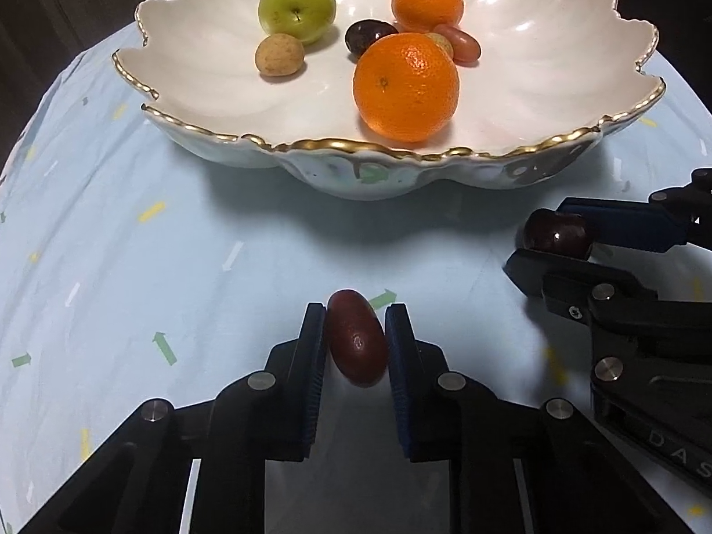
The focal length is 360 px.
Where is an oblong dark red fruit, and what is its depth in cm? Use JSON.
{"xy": [354, 336], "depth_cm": 11.2}
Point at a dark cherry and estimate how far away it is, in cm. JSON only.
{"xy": [364, 32], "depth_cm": 17.5}
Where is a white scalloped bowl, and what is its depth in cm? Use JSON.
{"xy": [557, 80], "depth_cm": 16.8}
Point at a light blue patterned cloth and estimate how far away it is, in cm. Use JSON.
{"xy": [116, 242], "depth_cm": 15.0}
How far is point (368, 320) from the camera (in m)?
0.116
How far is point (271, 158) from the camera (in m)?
0.106
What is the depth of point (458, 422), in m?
0.068
